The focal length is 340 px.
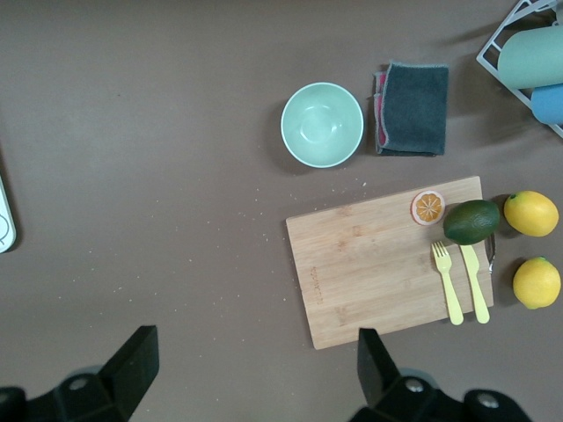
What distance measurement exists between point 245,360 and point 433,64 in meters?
0.581

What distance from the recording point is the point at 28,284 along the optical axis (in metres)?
0.555

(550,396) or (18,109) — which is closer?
(18,109)

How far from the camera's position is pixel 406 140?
1.711ft

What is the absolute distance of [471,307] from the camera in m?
0.597

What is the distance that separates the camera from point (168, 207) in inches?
21.60

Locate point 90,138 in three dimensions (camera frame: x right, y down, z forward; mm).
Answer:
(-300, -115, 523)

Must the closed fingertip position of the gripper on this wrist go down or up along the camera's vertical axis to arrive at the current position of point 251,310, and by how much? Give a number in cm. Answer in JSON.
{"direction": "down", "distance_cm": 11.0}

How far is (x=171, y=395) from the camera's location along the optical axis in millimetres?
603

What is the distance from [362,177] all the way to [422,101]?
0.147m

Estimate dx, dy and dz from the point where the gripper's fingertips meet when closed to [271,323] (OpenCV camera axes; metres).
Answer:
(-0.011, 0.135, 0.428)

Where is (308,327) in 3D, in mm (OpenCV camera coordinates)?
(43, 202, 597)

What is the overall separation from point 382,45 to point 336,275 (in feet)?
1.231

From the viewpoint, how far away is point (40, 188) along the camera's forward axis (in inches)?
20.90

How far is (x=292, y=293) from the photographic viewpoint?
0.585 meters

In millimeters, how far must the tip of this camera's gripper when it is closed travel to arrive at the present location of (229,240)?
408

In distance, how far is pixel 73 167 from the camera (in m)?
0.529

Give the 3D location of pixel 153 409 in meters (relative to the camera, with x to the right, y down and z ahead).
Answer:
(-0.234, 0.354, 0.606)

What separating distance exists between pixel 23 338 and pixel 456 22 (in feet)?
2.881

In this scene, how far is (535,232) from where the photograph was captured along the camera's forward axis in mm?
544

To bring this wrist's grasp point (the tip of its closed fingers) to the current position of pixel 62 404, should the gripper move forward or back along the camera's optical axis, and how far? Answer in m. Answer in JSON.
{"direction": "back", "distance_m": 0.068}

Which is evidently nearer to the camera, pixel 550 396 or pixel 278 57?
pixel 278 57

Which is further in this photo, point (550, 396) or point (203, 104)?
point (550, 396)

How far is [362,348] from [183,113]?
1.572 ft

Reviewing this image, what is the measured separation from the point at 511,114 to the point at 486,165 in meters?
0.091
